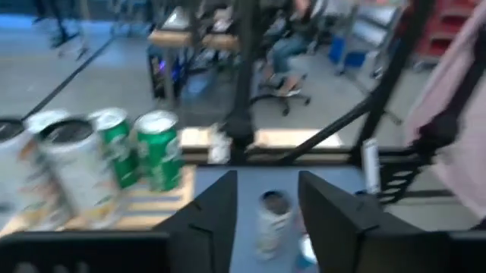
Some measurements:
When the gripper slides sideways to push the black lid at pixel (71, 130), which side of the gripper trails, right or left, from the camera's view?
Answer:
right
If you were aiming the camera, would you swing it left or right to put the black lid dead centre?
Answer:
left
